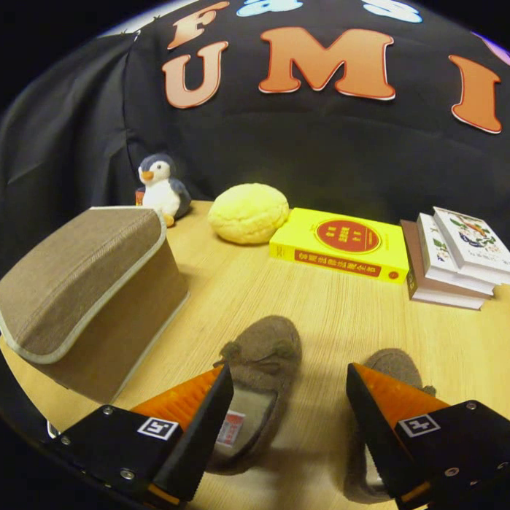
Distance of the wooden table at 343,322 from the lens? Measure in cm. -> 35 cm from the camera.
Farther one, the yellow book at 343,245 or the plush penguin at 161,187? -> The plush penguin, by depth.
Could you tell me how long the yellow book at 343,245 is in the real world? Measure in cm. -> Around 27 cm, longest side.
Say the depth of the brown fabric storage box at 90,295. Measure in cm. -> Around 19 cm.
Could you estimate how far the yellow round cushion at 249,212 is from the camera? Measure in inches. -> 18 in from the camera.
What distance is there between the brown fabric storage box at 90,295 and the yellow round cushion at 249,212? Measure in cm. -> The distance is about 34 cm.
